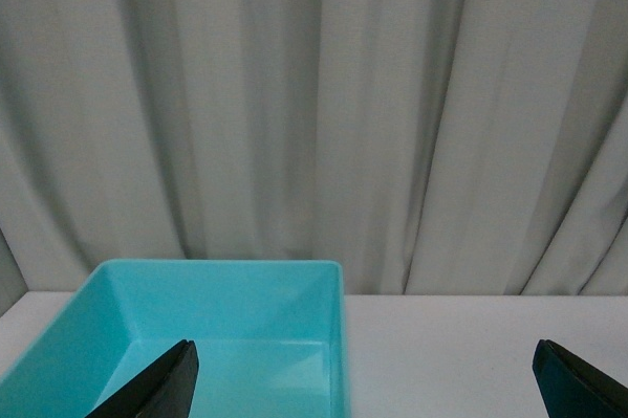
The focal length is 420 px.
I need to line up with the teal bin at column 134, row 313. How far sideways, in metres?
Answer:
0.208 metres left
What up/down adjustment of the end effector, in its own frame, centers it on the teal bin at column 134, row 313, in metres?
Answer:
0.207 metres down
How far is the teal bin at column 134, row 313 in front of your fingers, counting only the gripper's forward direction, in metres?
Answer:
0.277 metres
